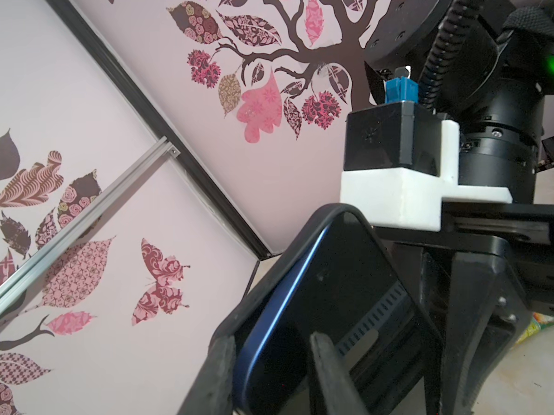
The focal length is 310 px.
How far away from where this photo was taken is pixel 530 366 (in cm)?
38.7

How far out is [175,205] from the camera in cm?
83.6

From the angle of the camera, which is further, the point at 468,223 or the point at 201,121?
the point at 201,121

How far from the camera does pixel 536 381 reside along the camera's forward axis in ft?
1.230

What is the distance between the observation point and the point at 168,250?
782 mm

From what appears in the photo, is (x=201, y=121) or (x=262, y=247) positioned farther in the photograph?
(x=262, y=247)

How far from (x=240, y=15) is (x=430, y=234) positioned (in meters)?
0.603

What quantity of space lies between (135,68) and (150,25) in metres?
0.122

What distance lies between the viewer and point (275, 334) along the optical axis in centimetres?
9.2

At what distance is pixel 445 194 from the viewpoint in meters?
0.126

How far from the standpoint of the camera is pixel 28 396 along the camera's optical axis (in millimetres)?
510

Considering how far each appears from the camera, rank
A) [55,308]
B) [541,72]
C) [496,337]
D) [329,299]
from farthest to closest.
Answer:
1. [55,308]
2. [541,72]
3. [496,337]
4. [329,299]

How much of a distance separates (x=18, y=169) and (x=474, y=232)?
0.708 meters

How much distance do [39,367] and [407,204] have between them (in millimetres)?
652

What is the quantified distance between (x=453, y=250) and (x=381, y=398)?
0.248 feet

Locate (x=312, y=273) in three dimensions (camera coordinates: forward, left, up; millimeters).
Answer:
(100, -11, -19)

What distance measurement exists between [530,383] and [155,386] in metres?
0.626

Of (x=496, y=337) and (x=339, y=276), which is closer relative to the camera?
(x=339, y=276)

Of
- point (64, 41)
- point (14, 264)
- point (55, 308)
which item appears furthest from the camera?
point (64, 41)

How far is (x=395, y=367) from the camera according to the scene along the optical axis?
0.134 metres

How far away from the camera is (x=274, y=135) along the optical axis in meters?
0.751

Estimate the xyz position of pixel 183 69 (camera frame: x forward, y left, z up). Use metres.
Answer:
(0.720, 0.226, 0.313)

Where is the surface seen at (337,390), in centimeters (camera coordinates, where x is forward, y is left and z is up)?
(7.4, -1.3, -3.8)
